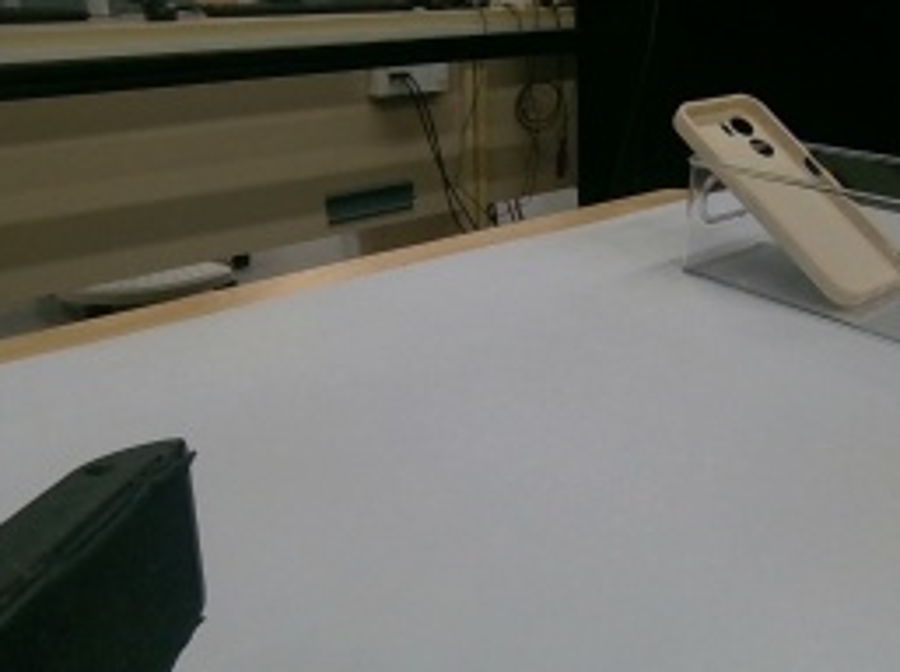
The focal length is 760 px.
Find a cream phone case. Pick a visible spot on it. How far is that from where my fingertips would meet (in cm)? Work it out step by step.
Where the fingertips would meet: at (542, 470), depth ≈ 11.4 cm
Cream phone case: at (817, 225), depth ≈ 46.3 cm
Forward = object depth - fingertip depth = 46.3 - 11.4 = 34.9 cm
Right of the fingertips ≈ 19.8 cm
Down from the fingertips ≈ -12.7 cm
Total distance = √(forward² + right² + down²) = √(34.9² + 19.8² + (-12.7)²) = 42.1 cm
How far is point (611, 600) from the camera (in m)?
0.239
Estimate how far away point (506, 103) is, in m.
1.712
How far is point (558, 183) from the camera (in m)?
1.900
